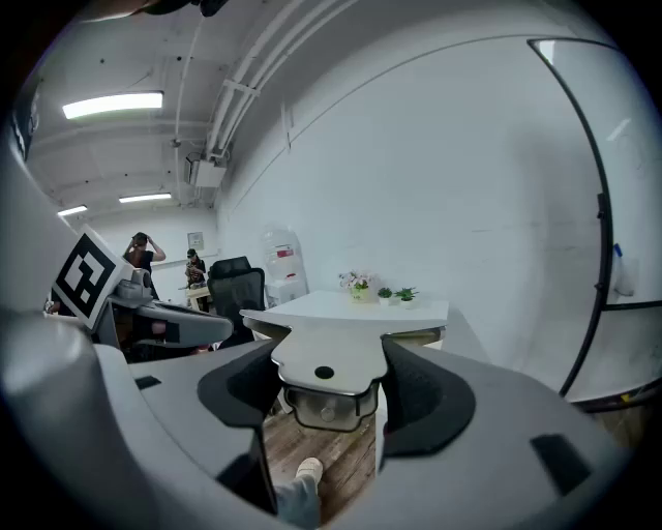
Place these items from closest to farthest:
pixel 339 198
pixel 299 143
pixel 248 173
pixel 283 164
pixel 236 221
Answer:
1. pixel 339 198
2. pixel 299 143
3. pixel 283 164
4. pixel 248 173
5. pixel 236 221

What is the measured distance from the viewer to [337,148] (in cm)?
95.2

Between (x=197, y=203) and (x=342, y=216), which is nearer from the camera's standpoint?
(x=342, y=216)

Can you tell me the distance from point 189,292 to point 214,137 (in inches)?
94.36

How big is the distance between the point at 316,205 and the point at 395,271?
2.560 ft

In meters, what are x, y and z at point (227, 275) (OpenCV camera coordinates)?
(-0.909, 0.101, 1.201)

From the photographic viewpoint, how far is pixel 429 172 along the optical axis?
0.624 meters

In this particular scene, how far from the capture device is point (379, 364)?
0.066 meters

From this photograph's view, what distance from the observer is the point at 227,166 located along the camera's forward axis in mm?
2418

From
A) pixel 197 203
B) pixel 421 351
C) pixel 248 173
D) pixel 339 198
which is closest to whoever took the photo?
pixel 421 351

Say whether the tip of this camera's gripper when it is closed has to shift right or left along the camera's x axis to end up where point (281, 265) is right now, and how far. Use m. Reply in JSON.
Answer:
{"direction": "left", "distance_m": 0.431}

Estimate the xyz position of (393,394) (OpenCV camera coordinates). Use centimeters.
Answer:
(3.2, 6.9, 6.5)

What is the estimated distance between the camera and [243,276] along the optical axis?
126.9cm

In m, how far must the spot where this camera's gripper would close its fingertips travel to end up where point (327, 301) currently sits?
0.855

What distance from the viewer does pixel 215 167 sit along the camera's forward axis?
2.173 metres

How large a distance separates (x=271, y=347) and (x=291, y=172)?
1602mm

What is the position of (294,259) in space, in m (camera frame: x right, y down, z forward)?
(-0.348, -0.045, 1.404)

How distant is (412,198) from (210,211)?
5675 mm

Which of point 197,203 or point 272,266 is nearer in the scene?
point 272,266

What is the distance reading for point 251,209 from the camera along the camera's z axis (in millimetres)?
2089

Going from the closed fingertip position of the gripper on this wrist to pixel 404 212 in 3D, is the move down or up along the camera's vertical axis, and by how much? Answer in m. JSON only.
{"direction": "up", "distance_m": 0.322}

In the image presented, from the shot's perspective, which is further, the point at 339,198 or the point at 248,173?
the point at 248,173

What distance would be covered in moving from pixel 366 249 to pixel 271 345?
91.7cm

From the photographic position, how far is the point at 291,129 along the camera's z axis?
1248mm

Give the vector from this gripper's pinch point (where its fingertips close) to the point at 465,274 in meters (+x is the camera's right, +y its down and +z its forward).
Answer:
(0.628, -0.004, 0.491)

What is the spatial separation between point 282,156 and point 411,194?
1370 millimetres

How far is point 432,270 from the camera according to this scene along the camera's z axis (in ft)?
2.312
